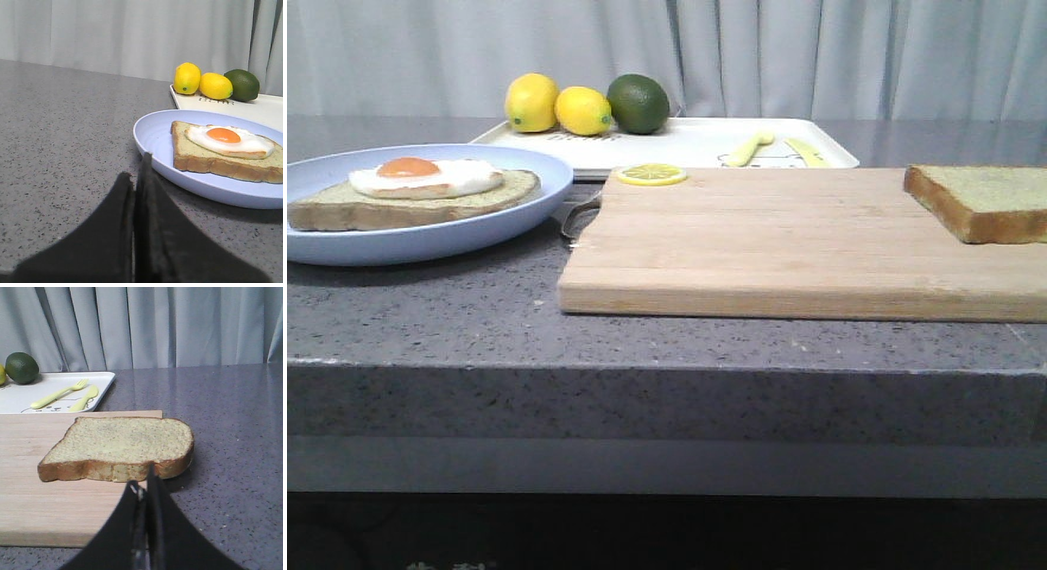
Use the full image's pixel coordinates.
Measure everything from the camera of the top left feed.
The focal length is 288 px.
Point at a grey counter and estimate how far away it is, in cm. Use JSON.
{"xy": [40, 135], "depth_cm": 37.1}
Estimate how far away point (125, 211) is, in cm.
9.4
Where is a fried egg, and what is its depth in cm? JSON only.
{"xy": [228, 150], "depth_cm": 32.6}
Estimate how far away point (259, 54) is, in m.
0.753
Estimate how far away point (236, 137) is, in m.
0.351
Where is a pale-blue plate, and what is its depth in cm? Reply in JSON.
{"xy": [154, 138], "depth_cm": 38.2}
